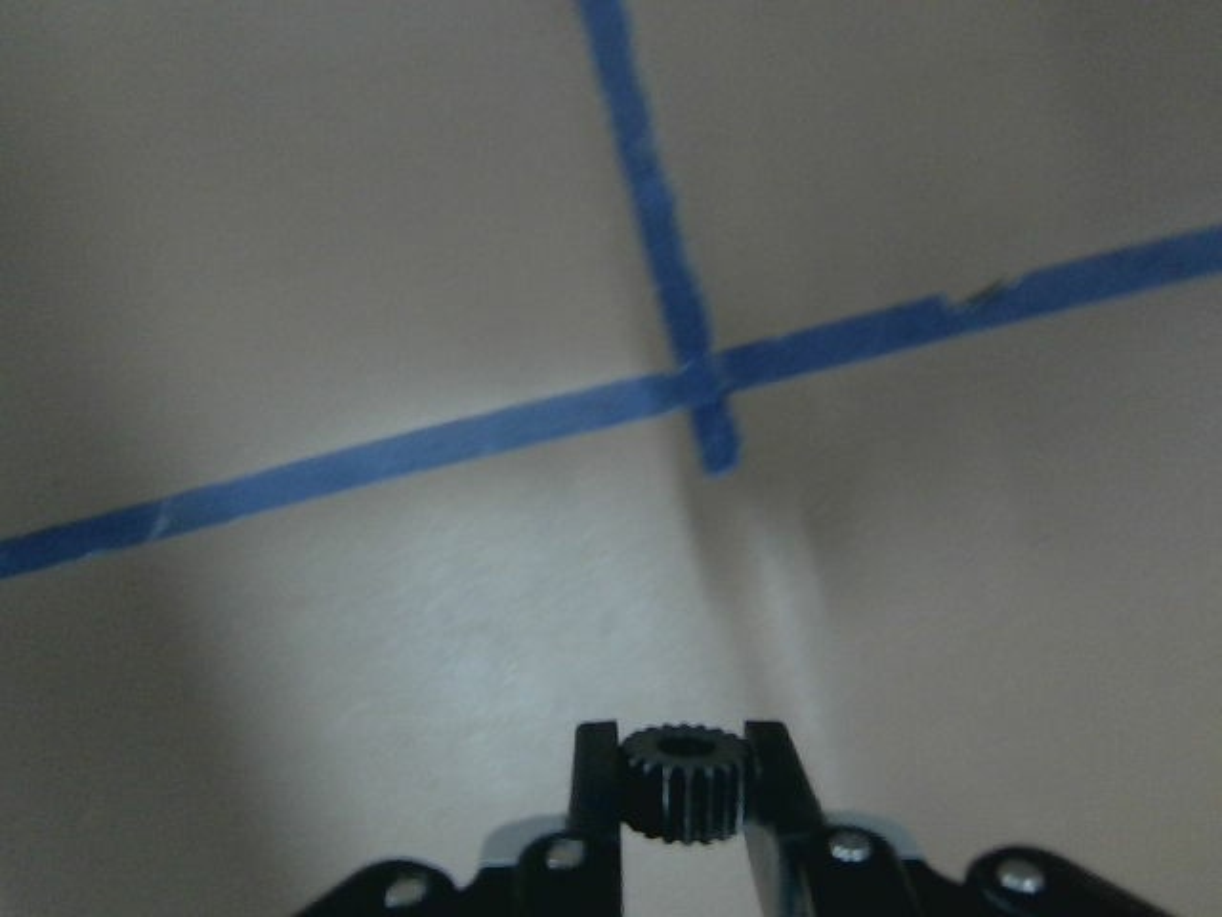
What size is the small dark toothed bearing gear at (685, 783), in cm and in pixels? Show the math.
Real span ≈ 1.9 cm
Opposite edges: (625, 787), (749, 780)
Span in pixels = √((749 - 625)² + (787 - 780)²) = 124 px
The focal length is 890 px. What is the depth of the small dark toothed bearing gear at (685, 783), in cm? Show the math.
Depth = focal length · real span / span in pixels = 890 · 1.9 / 124 = 13.6 cm
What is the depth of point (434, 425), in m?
0.210
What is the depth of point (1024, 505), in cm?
19.8
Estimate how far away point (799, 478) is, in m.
0.203
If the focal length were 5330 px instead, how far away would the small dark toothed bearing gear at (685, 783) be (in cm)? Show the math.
Depth = focal length · real span / span in pixels = 5330 · 1.9 / 124 = 81.7 cm
